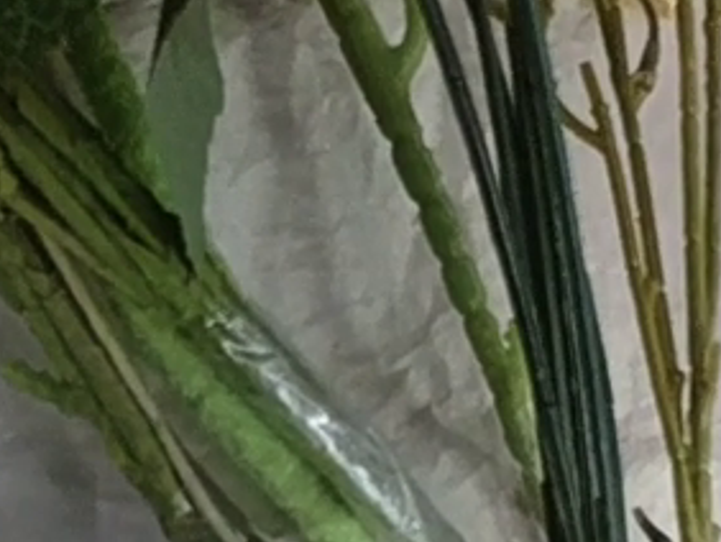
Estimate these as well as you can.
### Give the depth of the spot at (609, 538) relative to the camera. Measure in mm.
About 108 mm.

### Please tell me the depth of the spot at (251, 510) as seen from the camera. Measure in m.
About 0.10 m from the camera.

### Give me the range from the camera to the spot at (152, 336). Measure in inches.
The camera is 3 in from the spot at (152, 336).

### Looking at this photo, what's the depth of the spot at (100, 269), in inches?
3 in.

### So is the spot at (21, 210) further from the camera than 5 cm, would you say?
Yes

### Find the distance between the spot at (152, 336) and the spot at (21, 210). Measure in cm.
approx 2 cm

